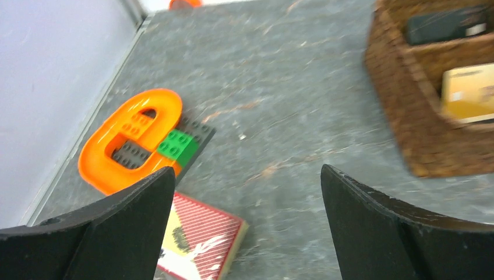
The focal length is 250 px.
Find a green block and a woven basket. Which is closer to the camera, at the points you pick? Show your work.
Green block: pixel (179, 146), depth ≈ 27.4 cm
Woven basket: pixel (447, 147), depth ≈ 19.6 cm
Compare the depths: 19.6 < 27.4
Answer: woven basket
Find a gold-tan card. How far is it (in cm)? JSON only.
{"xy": [467, 81], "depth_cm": 24.5}
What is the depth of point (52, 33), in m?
0.381
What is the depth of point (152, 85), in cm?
38.9
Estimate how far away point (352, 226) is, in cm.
10.2
